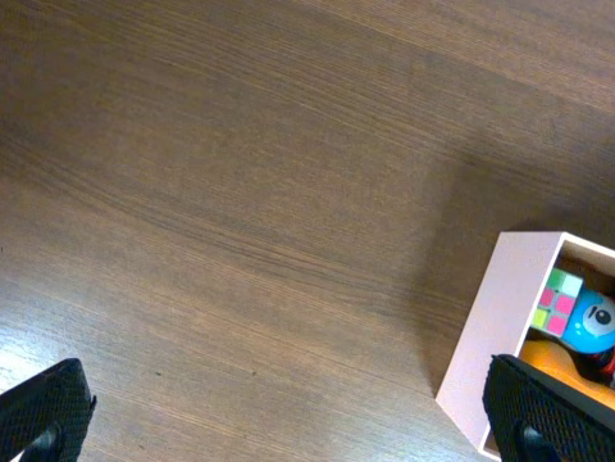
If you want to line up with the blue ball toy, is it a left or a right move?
right
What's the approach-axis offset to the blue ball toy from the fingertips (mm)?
222 mm
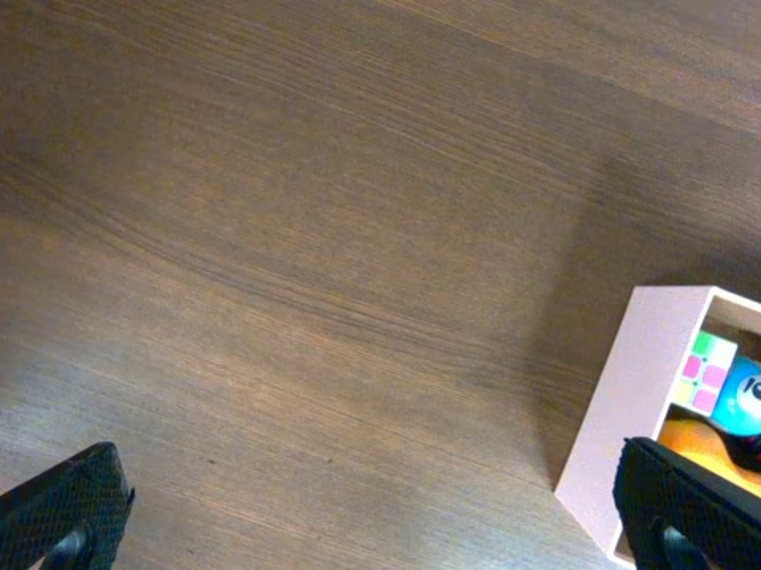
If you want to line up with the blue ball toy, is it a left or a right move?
right
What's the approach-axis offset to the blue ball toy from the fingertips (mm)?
223 mm
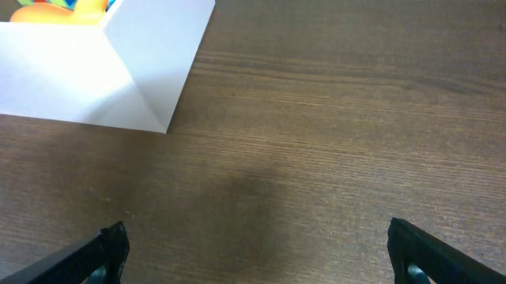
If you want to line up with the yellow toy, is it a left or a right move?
left
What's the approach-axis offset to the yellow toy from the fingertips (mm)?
165 mm
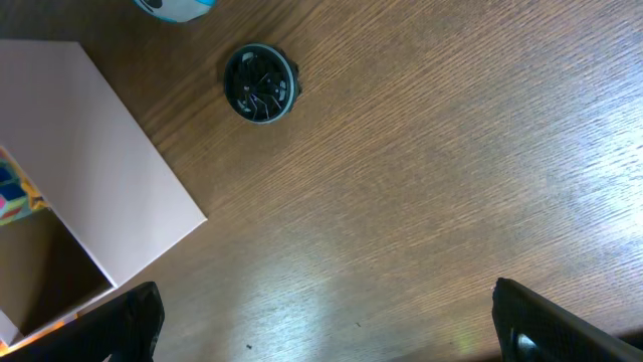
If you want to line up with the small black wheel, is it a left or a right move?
left
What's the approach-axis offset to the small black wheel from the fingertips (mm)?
157 mm
